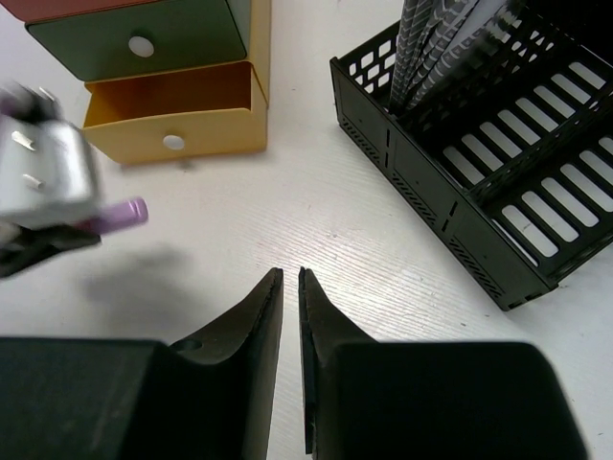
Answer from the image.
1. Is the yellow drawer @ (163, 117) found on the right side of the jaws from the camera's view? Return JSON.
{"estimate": false}
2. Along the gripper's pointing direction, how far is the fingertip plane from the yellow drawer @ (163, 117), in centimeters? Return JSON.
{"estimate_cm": 23.8}
